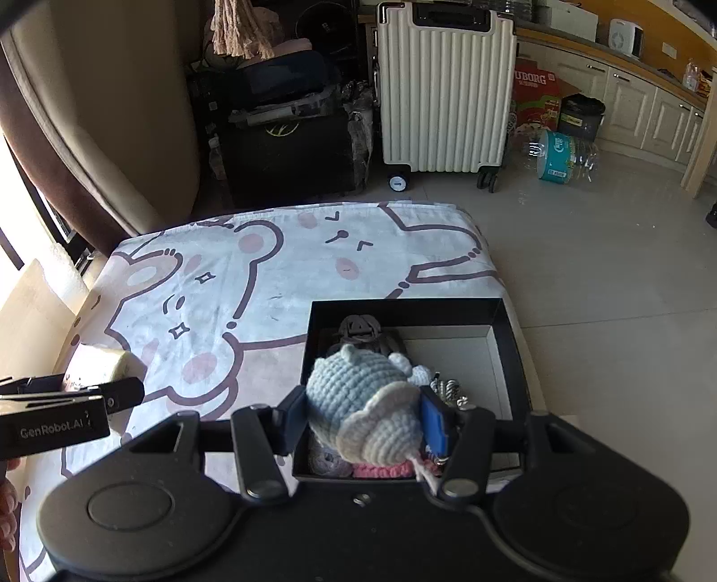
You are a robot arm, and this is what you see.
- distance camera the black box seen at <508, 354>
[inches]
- 11.9in
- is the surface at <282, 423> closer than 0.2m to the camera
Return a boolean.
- True
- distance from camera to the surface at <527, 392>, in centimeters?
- 25.7cm
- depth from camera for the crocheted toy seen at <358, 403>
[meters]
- 0.117m
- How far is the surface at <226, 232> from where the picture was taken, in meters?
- 0.532m
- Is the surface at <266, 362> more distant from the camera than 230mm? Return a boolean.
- True
